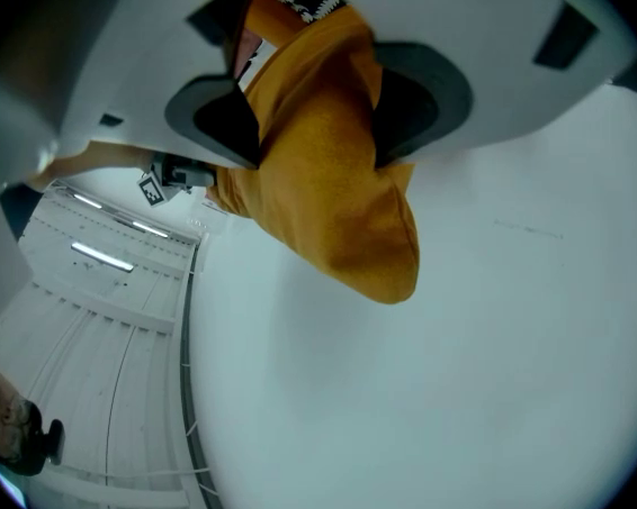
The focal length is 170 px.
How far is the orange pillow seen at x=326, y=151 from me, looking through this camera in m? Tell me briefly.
Estimated at 0.064 m.

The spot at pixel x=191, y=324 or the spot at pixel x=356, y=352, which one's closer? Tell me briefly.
Should be the spot at pixel x=356, y=352.

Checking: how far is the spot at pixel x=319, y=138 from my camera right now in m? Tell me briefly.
About 0.063 m.

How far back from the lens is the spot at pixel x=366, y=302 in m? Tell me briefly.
Estimated at 0.269 m.

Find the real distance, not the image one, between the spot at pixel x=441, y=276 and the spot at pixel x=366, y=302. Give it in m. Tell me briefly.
0.122 m

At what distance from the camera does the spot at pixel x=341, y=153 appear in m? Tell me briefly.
Somewhere near 0.064 m.

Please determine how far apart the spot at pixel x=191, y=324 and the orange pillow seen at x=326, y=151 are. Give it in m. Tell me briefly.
I get 2.337 m.

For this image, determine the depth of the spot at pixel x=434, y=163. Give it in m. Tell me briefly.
0.237 m, roughly.

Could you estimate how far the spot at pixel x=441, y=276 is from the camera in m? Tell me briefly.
The spot at pixel x=441, y=276 sits about 0.195 m away.

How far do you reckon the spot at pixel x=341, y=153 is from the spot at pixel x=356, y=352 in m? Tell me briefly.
That's roughly 0.277 m.

